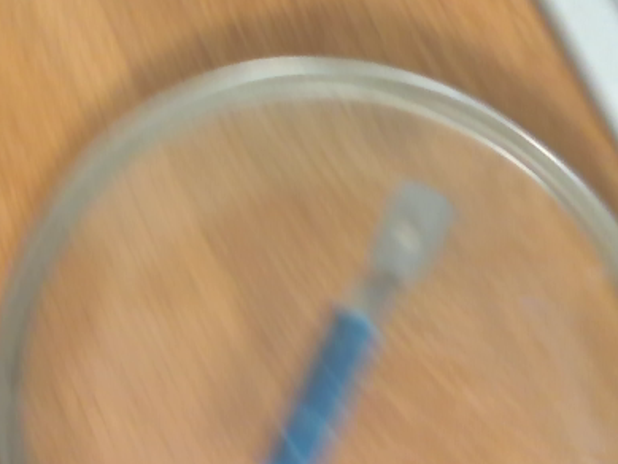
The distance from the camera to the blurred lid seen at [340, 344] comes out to 24.3 cm.
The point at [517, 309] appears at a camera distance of 24.2 cm.
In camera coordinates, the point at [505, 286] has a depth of 24.3 cm.
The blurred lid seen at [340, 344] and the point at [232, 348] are 2.7 cm apart.
